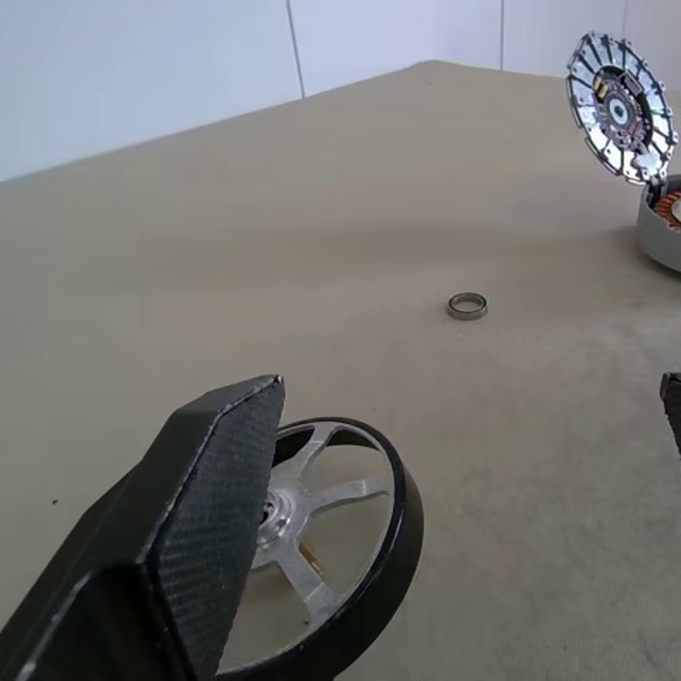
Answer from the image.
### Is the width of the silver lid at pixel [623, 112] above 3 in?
no

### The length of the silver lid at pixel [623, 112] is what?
3.2 in

